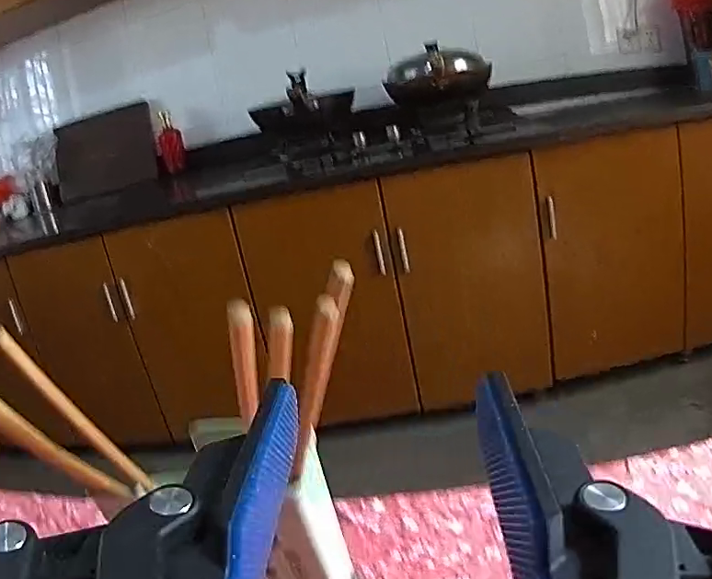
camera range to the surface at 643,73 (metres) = 1.7
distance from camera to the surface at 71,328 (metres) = 1.6
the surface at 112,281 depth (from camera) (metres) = 1.5
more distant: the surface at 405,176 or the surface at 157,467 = surface at 157,467
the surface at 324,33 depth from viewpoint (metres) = 1.8
